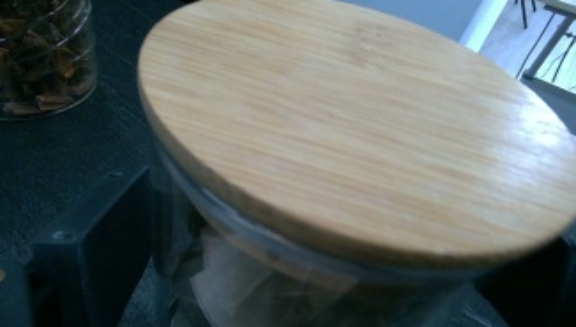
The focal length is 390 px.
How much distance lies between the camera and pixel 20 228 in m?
0.121

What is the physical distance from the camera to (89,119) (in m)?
0.167

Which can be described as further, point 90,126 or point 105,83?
point 105,83

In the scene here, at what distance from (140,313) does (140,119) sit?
101 mm

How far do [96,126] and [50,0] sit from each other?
0.052m

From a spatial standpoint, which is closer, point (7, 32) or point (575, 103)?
point (7, 32)

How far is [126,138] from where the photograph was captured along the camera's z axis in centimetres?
16.3

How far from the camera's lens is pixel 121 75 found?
198 mm

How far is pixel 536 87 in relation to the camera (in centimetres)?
152.7

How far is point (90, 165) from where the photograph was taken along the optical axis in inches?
5.82

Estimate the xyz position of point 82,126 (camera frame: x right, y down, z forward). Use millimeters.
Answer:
(-90, -16, 163)

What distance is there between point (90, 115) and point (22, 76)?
31 millimetres

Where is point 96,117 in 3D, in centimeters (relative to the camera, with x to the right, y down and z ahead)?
(-8.7, -2.1, 17.0)

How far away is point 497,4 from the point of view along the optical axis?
5.588 ft

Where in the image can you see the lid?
(352, 117)

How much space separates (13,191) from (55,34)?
66 mm

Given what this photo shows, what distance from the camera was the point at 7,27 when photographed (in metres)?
0.138
